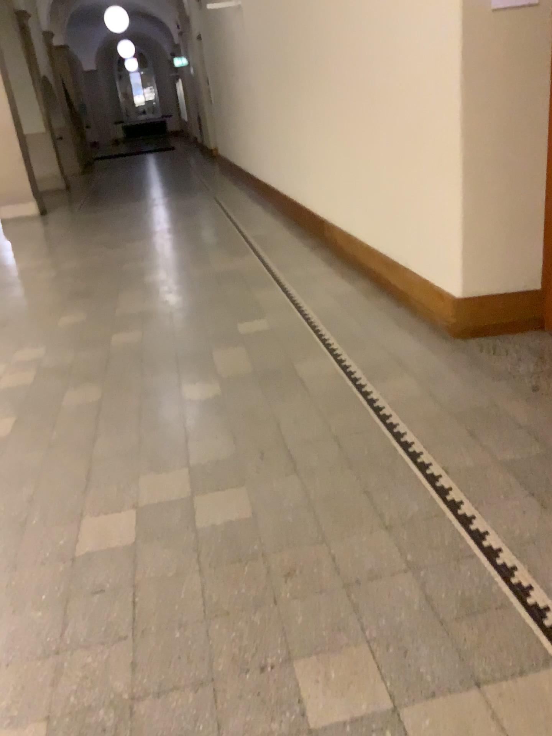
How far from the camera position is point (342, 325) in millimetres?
3707

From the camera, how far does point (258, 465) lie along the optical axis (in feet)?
7.89

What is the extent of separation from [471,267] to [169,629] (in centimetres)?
231

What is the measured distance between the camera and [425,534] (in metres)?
1.93

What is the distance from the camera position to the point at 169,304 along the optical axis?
4453 millimetres

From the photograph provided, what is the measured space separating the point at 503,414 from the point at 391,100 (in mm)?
2071

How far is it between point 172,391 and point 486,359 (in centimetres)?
157

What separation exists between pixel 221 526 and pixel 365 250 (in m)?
2.95

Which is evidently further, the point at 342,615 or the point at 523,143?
the point at 523,143

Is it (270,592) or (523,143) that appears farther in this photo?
(523,143)

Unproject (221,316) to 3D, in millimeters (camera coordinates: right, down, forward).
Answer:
(-356, -291, 4098)

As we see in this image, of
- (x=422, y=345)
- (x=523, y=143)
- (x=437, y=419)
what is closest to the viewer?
(x=437, y=419)

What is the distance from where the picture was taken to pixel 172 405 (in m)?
2.96

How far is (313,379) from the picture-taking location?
9.99ft

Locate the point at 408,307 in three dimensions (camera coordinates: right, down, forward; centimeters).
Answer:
(84, -33, 387)

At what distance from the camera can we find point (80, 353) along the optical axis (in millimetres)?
3762

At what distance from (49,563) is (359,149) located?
134 inches

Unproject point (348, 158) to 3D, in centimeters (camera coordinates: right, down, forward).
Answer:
(54, -149, 455)

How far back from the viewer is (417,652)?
153 cm

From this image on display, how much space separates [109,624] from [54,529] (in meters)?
0.56

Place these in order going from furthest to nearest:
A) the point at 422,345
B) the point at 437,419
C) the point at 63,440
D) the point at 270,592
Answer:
the point at 422,345 → the point at 63,440 → the point at 437,419 → the point at 270,592

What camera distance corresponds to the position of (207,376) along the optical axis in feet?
10.6

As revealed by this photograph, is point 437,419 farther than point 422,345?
No
